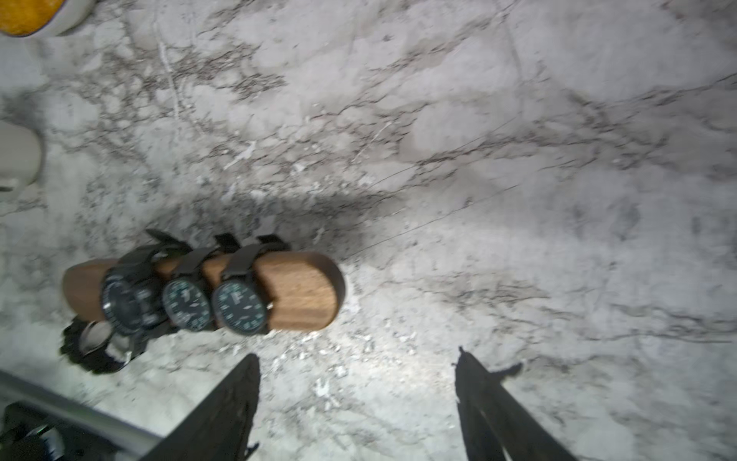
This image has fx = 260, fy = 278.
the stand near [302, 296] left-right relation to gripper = Left
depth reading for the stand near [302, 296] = 17.1 cm
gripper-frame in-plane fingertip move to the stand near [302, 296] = 3.8 cm to the left / 2.8 cm down
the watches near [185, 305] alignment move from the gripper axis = 12.7 cm to the left / 4.5 cm down
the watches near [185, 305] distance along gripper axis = 7.9 cm
